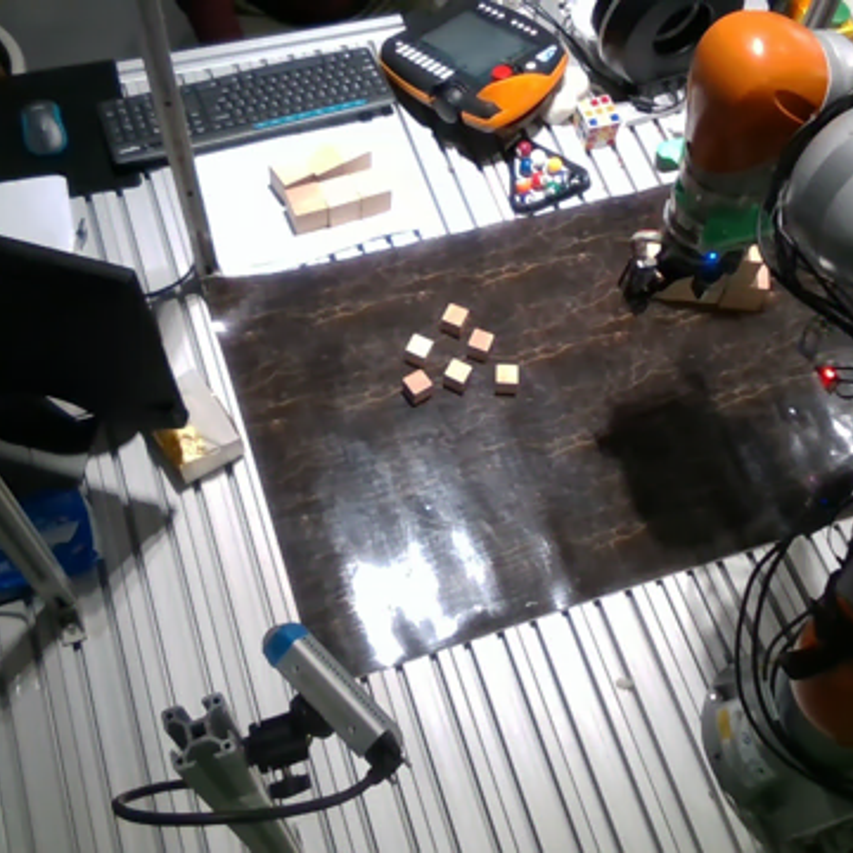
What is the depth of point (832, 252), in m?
0.862
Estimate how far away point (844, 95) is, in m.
1.002
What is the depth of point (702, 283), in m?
1.331
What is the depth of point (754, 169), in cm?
103.2
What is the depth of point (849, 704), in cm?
94.2
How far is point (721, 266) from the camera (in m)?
1.308
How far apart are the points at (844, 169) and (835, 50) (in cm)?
21.2
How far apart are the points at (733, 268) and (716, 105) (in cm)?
34.2
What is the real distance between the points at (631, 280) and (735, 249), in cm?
13.0
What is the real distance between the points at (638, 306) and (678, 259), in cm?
10.9
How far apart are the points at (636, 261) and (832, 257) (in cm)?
39.1
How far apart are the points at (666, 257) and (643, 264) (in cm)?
2.8
